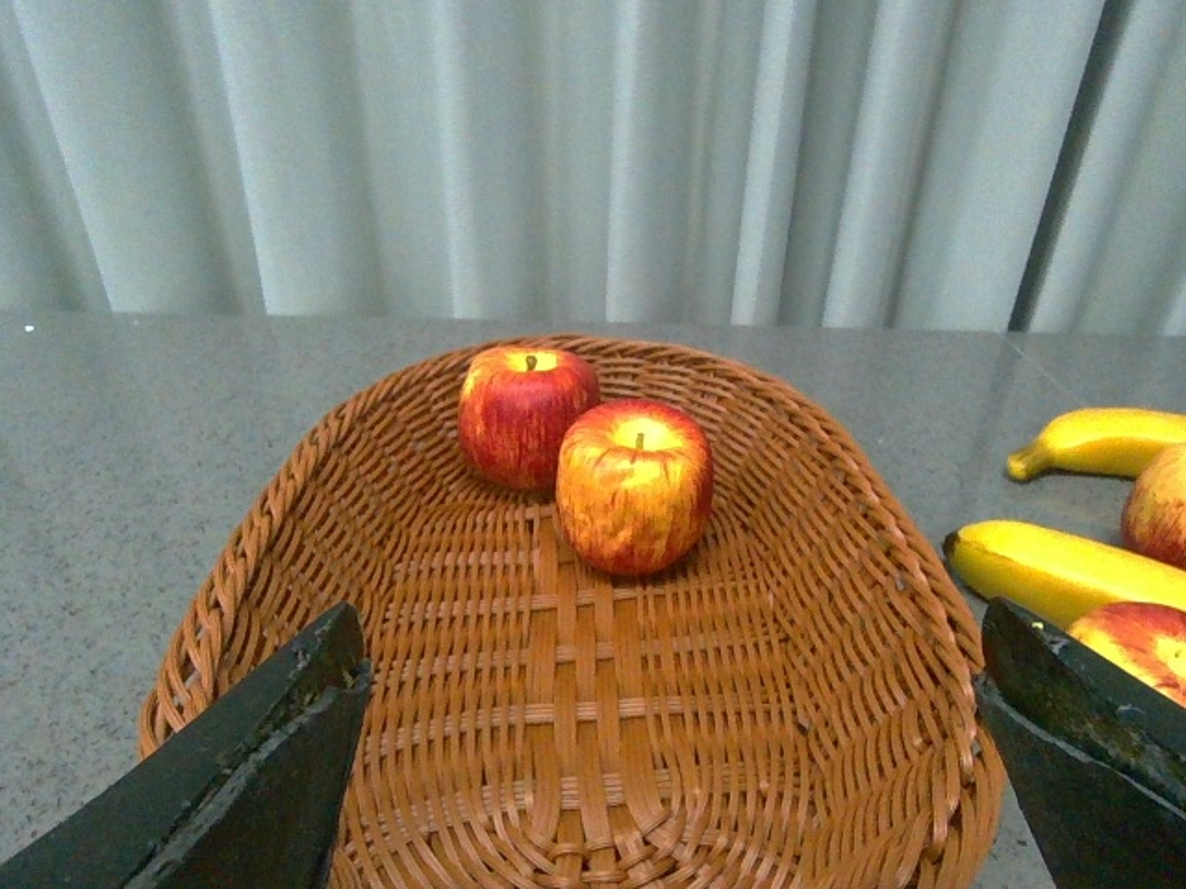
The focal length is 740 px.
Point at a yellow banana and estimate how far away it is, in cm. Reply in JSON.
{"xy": [1088, 439], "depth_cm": 41.8}
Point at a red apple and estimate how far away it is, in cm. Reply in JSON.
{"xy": [636, 458], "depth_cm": 29.2}
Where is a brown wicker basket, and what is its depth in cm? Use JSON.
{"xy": [747, 717], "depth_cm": 25.9}
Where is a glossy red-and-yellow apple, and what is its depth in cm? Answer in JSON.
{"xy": [1138, 638], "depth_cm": 23.6}
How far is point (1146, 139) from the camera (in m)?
0.567
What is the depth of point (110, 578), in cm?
33.8
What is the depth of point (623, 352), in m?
0.409
